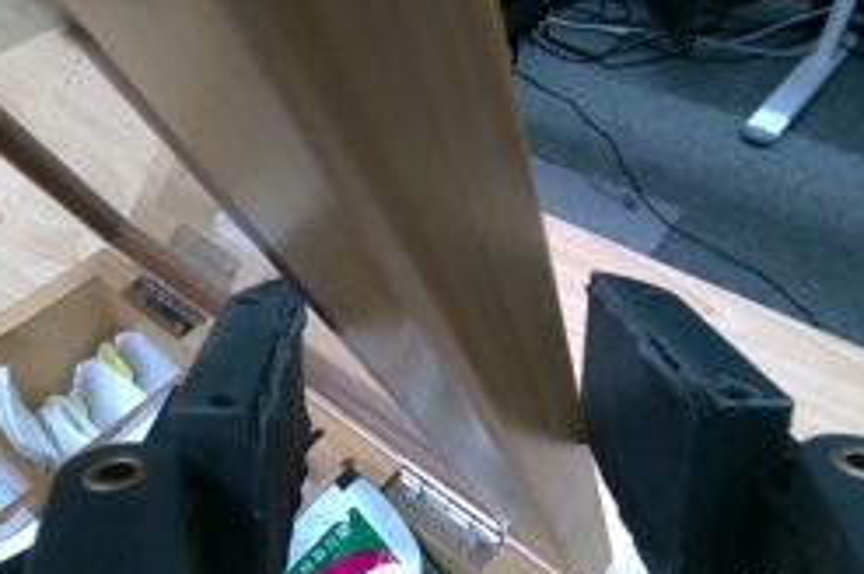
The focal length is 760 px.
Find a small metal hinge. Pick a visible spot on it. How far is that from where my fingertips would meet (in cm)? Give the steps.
Where the fingertips would meet: at (443, 324), depth ≈ 11.2 cm
Small metal hinge: at (428, 505), depth ≈ 23.1 cm
Forward = object depth − fingertip depth = 23.1 − 11.2 = 11.9 cm
Right of the fingertips ≈ 0.5 cm
Down from the fingertips ≈ 6.2 cm
Total distance = √(forward² + right² + down²) = √(11.9² + 0.5² + 6.2²) = 13.4 cm
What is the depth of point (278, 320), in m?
0.090
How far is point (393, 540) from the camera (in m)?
0.231
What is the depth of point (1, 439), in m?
0.259
